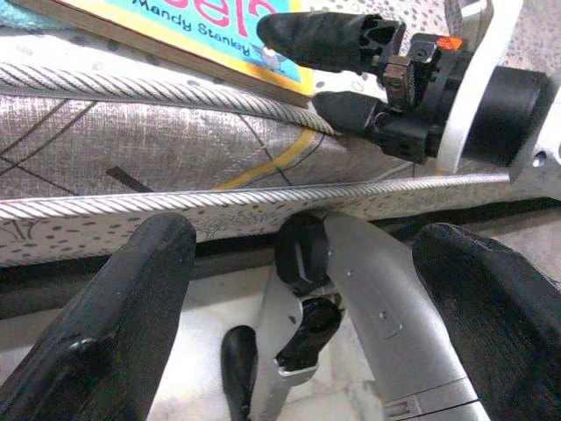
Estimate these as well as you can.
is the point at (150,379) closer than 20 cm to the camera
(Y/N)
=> Y
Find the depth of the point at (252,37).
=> 22.4 cm
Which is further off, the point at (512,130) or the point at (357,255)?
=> The point at (357,255)
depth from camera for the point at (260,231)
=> 38.0 cm
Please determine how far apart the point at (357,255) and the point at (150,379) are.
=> 25.3 cm
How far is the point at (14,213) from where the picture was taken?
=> 18.2 cm
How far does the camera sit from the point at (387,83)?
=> 17.0 cm
